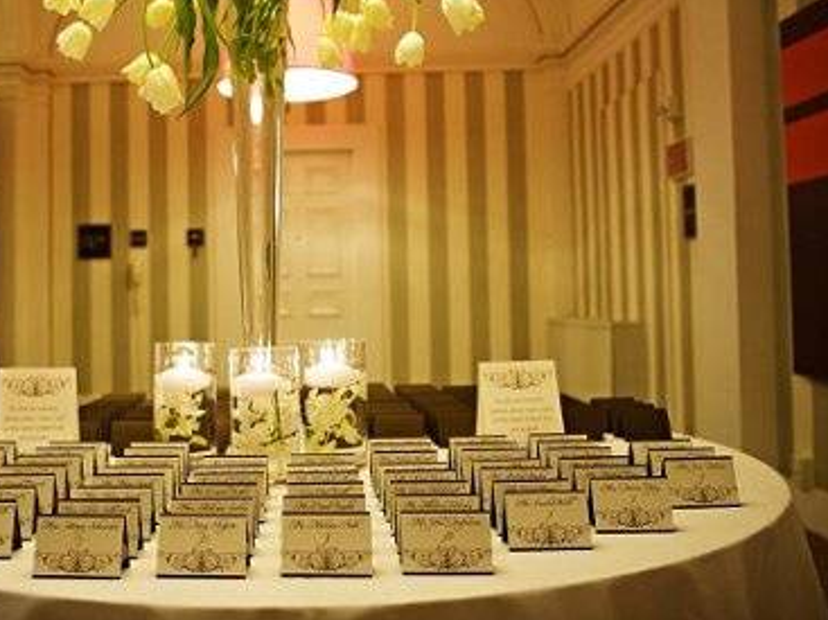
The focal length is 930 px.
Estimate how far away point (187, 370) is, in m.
1.600
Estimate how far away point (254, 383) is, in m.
1.506
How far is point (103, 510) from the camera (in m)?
1.085
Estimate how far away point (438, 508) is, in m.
1.080
